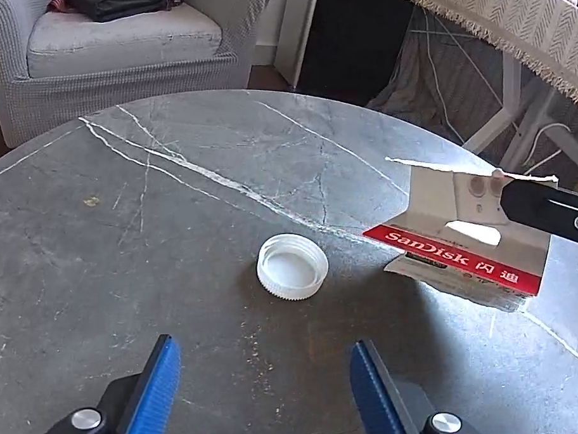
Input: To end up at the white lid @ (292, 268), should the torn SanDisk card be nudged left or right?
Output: Left.
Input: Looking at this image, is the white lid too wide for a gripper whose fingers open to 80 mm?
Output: No.
